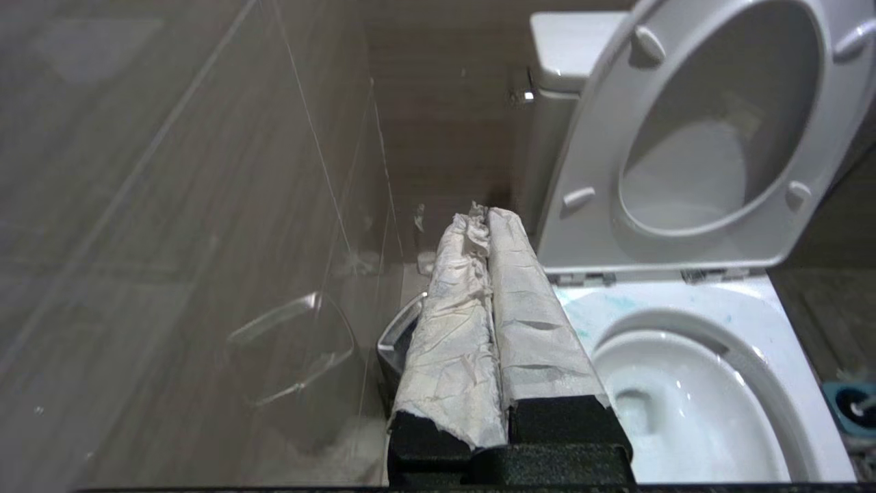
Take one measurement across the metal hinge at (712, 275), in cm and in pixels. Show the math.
True size: about 10.9 cm
Opposite edges: (682, 276), (748, 275)
Size in pixels = sqrt((748 - 682)^2 + (276 - 275)^2) = 66 px
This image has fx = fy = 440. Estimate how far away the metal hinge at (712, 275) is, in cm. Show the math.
Distance = focal length * true size / size in pixels = 440 * 10.9 / 66 = 72.7 cm
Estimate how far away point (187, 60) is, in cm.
27.3
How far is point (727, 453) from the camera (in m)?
0.696
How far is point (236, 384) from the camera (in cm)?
34.1
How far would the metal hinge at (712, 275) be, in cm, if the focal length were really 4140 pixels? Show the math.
Distance = focal length * true size / size in pixels = 4140 * 10.9 / 66 = 683.7 cm
